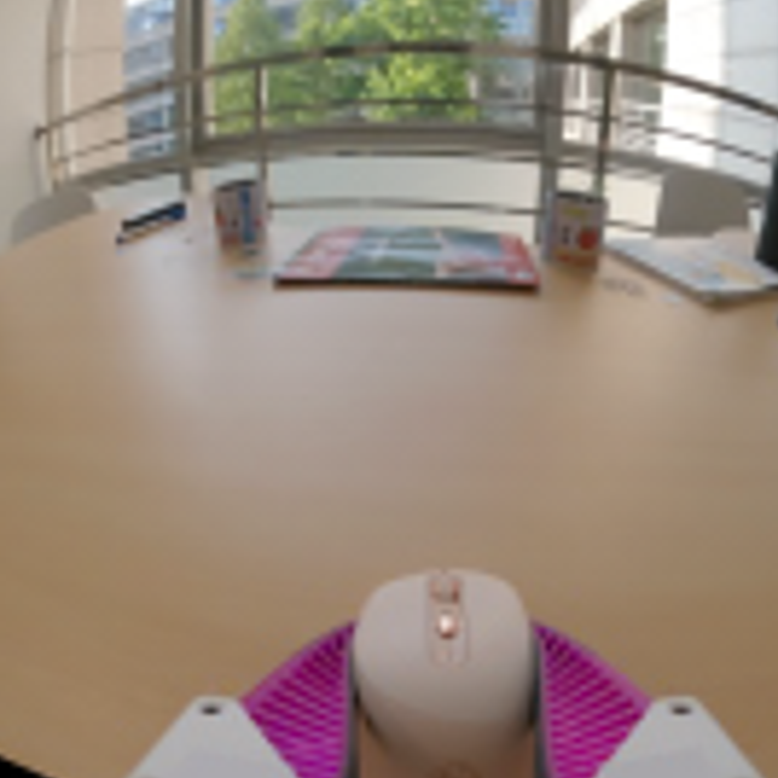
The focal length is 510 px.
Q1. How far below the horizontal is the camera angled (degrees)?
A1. 34

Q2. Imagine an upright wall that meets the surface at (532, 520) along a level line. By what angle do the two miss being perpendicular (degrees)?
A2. 0

